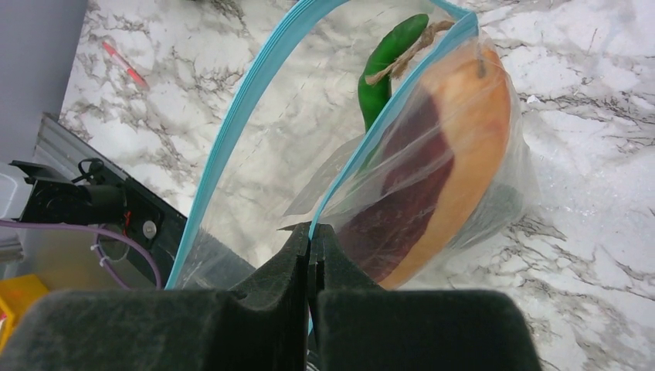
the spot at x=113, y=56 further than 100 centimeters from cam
no

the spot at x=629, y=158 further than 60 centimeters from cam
no

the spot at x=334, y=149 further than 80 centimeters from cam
no

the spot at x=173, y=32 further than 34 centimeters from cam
yes

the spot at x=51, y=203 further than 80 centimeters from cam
no

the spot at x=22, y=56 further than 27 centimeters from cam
yes

